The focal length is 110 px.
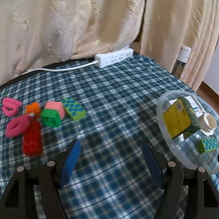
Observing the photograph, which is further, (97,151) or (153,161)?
(97,151)

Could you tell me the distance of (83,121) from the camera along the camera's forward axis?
21.1 centimetres

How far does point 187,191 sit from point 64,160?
0.201m

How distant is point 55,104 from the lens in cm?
19.6

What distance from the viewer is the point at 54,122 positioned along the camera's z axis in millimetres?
184

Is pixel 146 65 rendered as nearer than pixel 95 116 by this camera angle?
No

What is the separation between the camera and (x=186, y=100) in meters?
0.173

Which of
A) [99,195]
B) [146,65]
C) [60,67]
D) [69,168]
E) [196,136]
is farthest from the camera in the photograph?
[146,65]

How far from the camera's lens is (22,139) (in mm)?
167

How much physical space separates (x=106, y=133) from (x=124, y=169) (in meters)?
0.070

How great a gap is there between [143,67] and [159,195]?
0.410 metres

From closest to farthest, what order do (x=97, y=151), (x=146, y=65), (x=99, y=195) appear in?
(x=99, y=195) < (x=97, y=151) < (x=146, y=65)

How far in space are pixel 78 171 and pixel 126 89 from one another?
0.222m

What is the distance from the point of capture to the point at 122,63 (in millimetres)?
397

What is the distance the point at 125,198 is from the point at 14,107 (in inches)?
11.51

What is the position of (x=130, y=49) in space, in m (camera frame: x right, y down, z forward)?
(0.085, -0.250, 0.413)

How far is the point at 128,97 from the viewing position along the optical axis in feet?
0.867

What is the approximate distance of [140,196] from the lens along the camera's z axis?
0.124 meters

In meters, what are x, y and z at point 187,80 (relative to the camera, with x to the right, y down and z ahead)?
(0.871, -0.324, 1.004)

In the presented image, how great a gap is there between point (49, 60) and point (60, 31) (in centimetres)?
13.1

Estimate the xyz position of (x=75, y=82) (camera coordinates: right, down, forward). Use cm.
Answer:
(-9.4, -7.5, 29.7)

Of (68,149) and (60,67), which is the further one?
(60,67)

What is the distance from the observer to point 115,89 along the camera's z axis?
0.938ft
